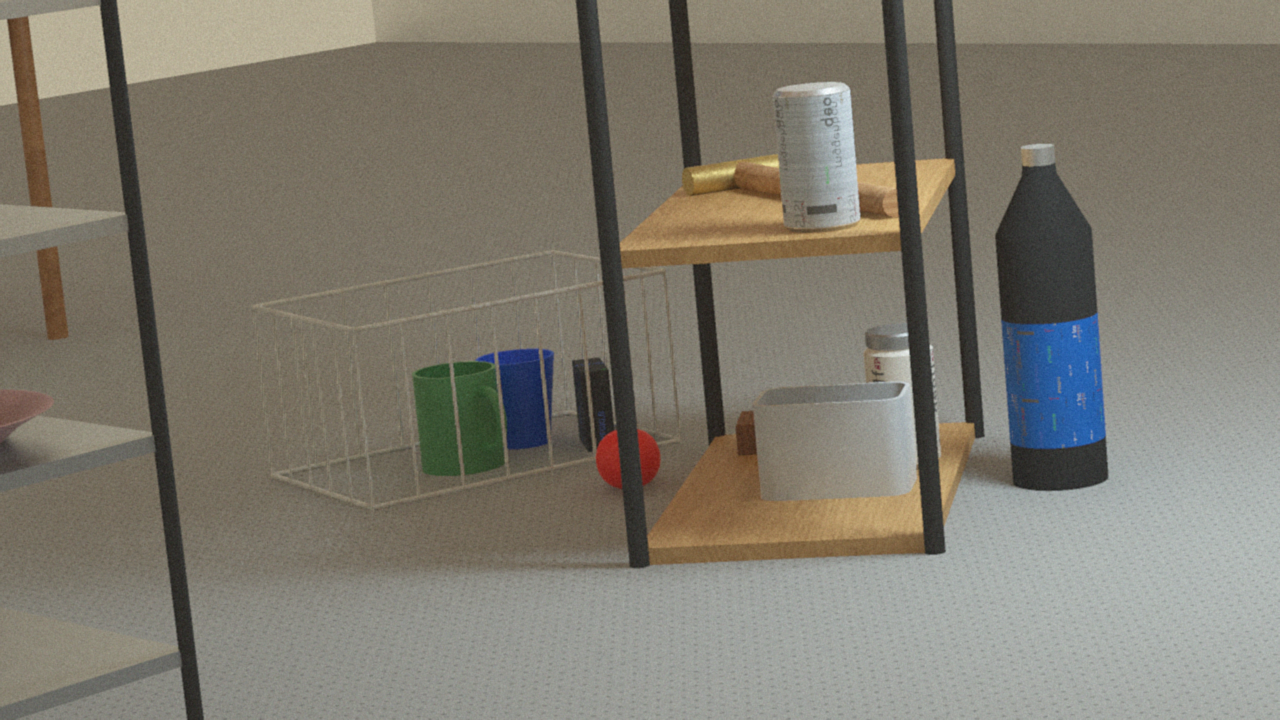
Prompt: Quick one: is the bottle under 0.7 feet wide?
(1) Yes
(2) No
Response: (1)

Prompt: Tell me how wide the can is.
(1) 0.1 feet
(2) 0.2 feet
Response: (2)

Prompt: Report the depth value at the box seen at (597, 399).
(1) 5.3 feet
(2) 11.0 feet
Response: (2)

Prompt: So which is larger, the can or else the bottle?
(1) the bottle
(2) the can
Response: (1)

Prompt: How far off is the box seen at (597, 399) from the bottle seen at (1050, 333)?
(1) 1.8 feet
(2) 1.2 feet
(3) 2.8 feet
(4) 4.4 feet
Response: (1)

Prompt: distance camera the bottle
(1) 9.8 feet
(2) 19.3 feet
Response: (1)

